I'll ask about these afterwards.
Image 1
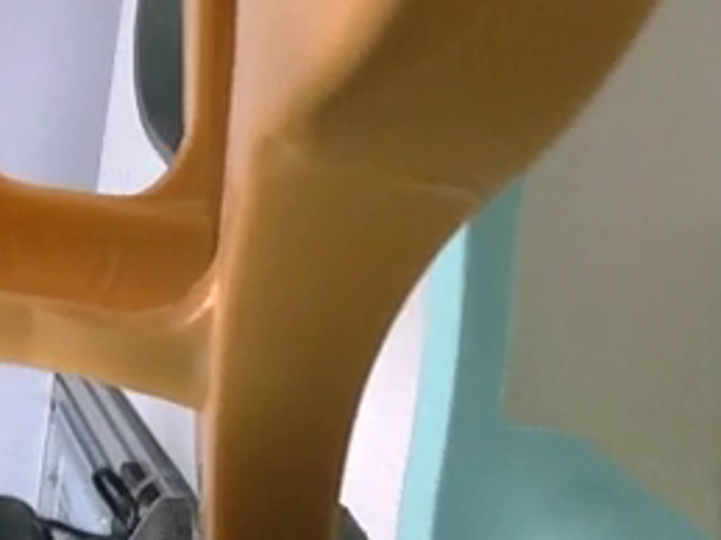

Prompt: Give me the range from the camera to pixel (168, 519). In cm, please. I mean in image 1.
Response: 12.8 centimeters

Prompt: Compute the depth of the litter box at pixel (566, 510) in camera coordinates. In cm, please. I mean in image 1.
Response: 21.7 centimeters

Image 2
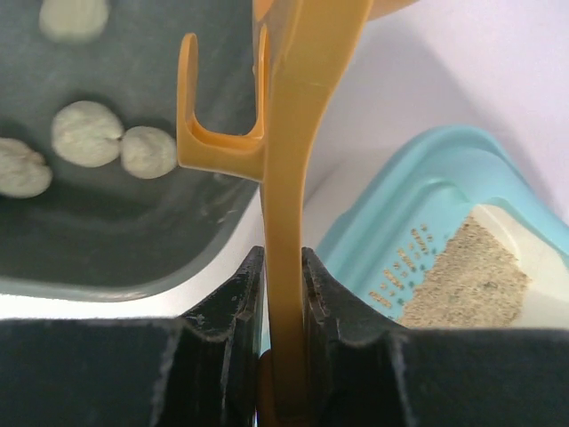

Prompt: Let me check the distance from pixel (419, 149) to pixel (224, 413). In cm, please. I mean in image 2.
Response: 19.1 centimeters

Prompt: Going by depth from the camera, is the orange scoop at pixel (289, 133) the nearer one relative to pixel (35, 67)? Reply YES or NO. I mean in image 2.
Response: YES

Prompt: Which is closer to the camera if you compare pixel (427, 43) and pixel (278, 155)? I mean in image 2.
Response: pixel (278, 155)

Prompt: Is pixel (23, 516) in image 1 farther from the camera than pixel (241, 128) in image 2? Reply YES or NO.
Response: YES

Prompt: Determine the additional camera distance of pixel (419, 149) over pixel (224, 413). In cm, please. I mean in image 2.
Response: 15.2 centimeters

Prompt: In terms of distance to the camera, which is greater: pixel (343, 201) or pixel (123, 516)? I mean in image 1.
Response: pixel (123, 516)

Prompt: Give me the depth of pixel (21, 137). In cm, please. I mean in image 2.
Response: 18.2 centimeters

